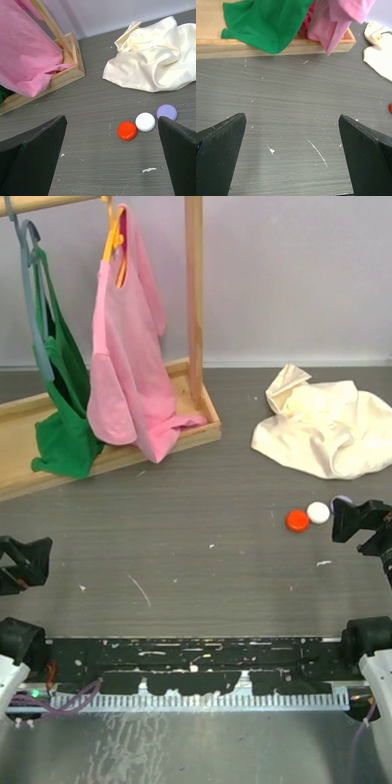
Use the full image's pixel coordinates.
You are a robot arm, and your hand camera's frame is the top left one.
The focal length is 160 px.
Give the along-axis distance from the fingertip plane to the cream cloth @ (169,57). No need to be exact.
28 cm
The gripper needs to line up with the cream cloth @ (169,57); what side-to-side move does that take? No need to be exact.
15 cm right
